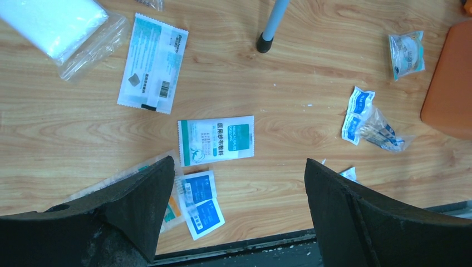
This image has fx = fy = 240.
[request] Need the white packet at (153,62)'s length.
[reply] ~10.1 centimeters
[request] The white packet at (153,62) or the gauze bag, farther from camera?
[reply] The white packet
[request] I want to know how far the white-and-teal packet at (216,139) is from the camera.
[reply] ~32.1 centimeters
